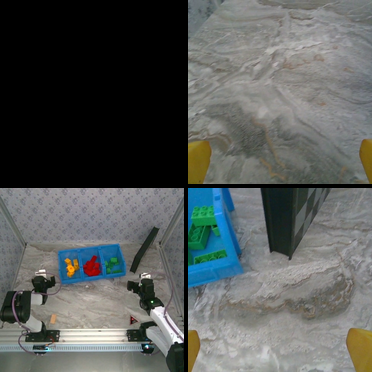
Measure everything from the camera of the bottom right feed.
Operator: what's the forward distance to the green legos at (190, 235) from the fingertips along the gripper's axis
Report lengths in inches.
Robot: 9.1 inches.
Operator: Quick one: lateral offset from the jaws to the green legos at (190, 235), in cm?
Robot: Left by 15.9 centimeters.
